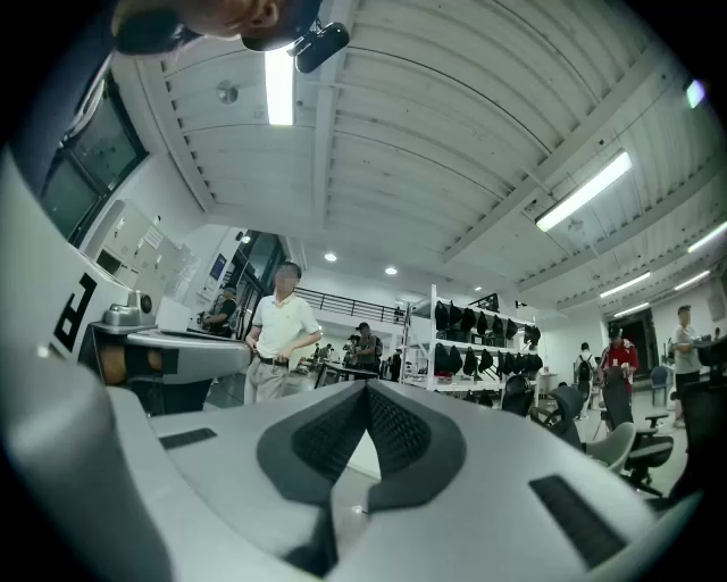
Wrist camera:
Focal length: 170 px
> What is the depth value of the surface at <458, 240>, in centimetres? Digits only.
234.1
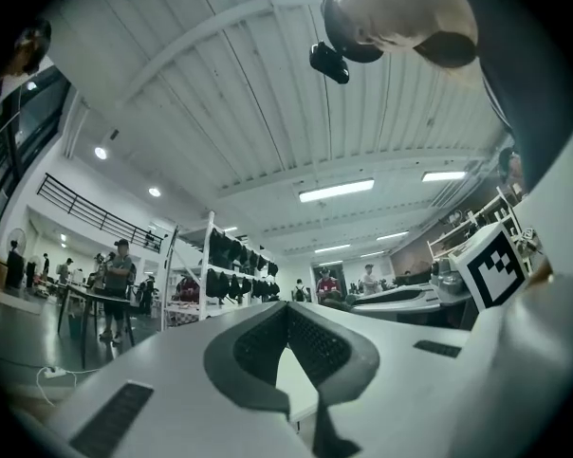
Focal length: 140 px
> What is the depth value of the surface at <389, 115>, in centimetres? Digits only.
139.0
